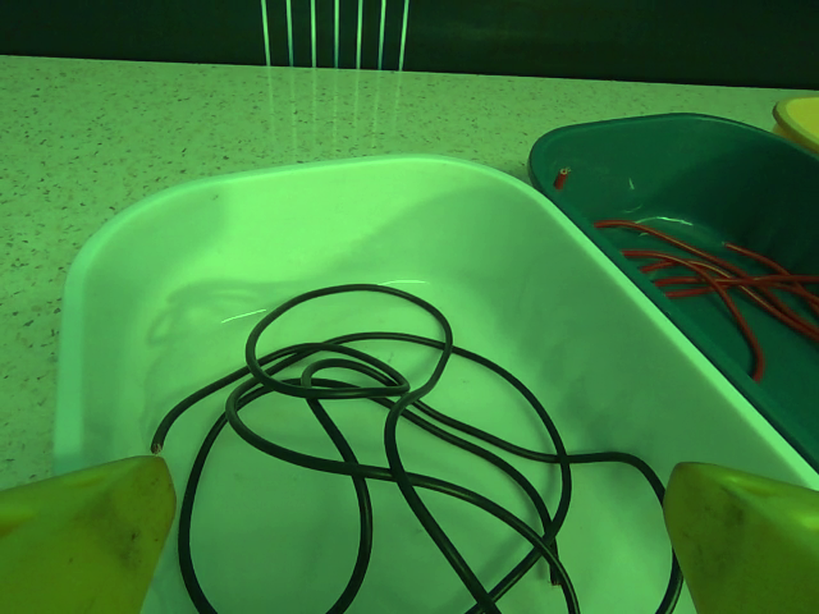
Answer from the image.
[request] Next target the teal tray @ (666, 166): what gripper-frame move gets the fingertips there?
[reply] 13.8 cm right, 1.7 cm up, 21.7 cm forward
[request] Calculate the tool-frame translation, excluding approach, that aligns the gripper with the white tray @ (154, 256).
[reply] 8.9 cm left, 1.2 cm up
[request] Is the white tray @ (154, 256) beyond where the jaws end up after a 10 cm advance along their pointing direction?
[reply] no
